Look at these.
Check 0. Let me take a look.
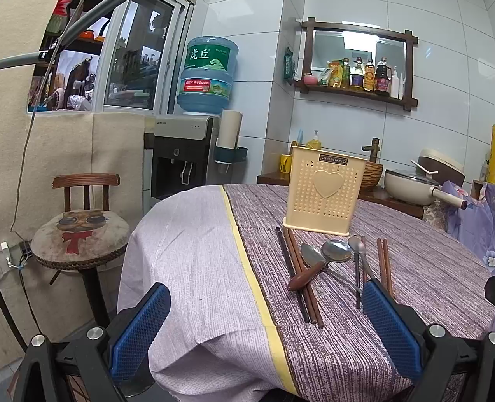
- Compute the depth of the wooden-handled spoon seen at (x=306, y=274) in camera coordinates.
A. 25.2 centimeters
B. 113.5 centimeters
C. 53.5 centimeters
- A
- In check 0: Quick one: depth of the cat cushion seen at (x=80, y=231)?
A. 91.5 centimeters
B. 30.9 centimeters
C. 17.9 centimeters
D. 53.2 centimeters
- D
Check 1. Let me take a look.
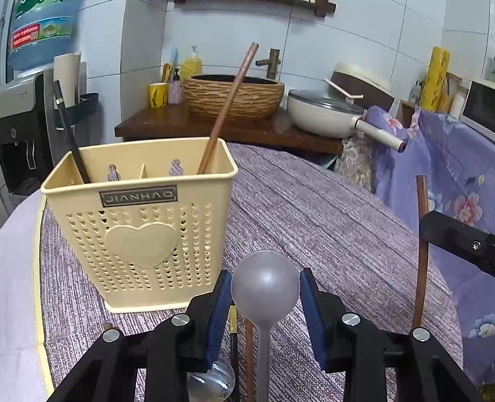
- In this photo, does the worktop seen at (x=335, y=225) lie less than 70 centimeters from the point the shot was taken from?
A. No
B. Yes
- B
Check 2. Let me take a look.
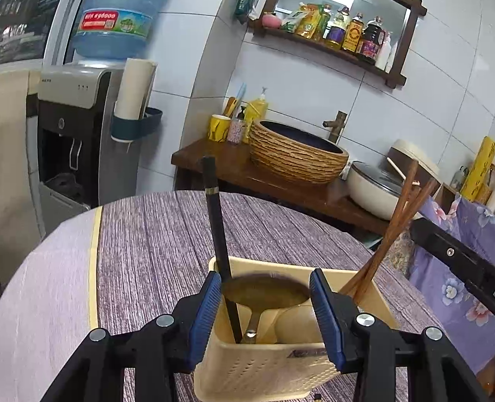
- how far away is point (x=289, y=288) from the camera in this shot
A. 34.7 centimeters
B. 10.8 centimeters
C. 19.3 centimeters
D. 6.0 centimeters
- B
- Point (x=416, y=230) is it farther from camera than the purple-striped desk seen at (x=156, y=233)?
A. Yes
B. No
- B
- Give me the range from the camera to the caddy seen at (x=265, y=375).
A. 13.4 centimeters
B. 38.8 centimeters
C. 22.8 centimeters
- A
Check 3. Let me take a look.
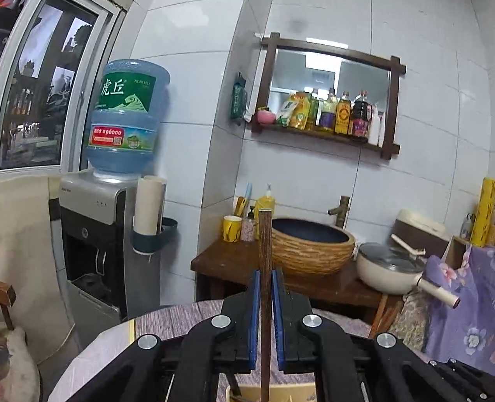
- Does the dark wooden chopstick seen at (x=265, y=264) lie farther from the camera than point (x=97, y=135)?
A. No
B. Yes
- A
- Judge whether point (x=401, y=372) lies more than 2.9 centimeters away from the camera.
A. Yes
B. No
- A
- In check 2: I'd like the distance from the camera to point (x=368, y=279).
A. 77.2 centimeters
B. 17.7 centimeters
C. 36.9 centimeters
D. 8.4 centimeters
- B
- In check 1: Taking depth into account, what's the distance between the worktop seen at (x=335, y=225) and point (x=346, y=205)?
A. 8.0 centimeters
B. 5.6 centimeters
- A
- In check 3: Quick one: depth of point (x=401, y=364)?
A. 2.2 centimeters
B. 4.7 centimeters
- B
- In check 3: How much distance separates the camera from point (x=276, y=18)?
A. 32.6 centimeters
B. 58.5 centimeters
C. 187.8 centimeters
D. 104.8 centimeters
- D
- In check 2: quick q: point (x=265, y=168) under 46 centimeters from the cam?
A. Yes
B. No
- B
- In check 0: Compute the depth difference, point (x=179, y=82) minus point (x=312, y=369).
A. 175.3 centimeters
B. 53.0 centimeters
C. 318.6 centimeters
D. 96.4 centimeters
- D
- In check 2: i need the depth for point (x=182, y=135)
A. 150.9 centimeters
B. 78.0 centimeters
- B
